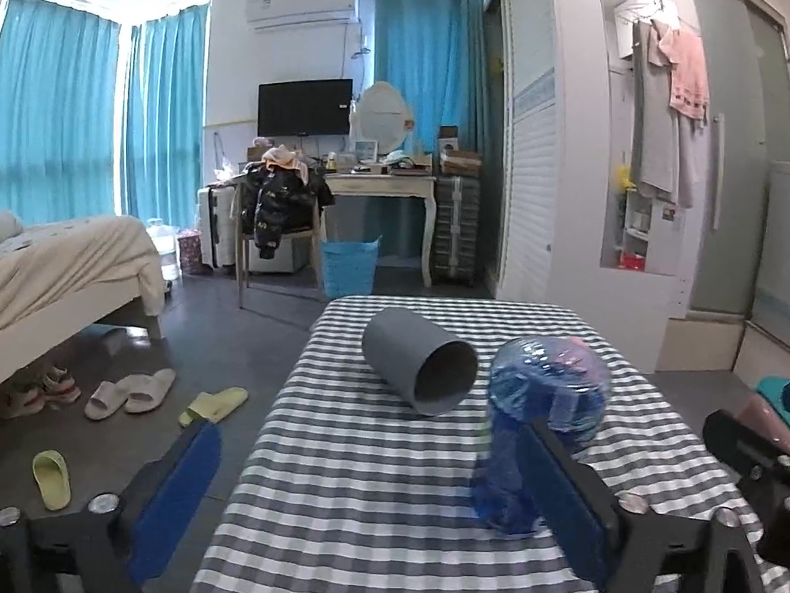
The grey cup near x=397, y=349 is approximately 0.06 m in width.
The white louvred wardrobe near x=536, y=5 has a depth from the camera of 1.13 m.
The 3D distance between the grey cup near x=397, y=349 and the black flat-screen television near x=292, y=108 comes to 2.78 m.
